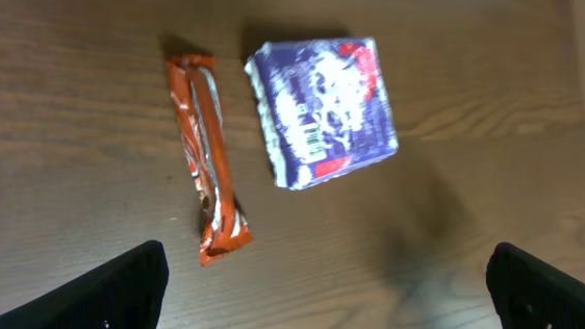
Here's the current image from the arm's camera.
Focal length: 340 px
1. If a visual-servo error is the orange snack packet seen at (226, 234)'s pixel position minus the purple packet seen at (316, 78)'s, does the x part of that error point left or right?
left
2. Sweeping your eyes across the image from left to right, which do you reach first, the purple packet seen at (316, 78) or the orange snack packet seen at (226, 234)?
the orange snack packet
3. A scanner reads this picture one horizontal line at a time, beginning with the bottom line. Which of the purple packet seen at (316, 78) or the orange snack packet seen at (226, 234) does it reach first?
the orange snack packet
